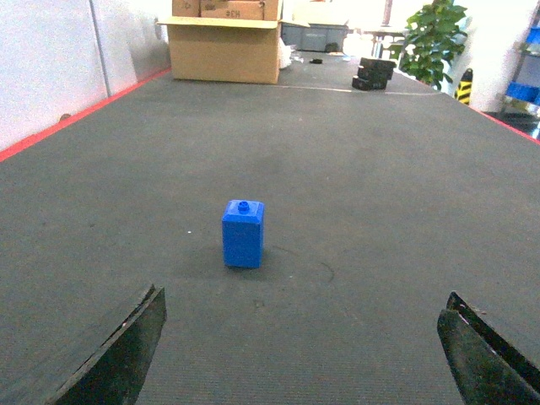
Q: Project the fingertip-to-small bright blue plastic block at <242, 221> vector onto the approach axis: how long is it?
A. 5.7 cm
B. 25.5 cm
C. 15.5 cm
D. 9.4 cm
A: B
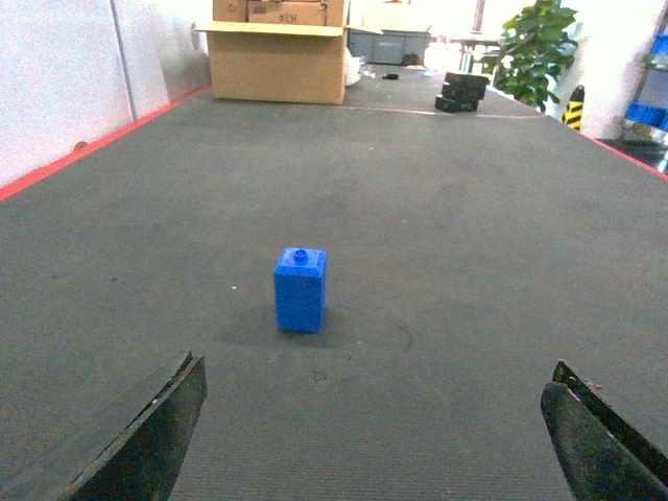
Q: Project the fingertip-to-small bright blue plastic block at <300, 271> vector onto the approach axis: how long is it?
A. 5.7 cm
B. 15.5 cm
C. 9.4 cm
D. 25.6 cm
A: D
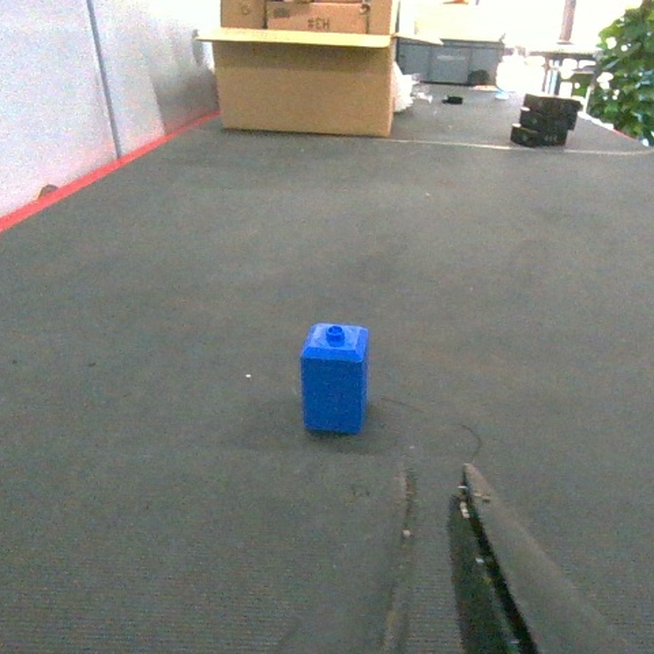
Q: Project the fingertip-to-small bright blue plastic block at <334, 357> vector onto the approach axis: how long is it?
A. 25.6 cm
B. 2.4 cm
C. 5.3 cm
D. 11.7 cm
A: A
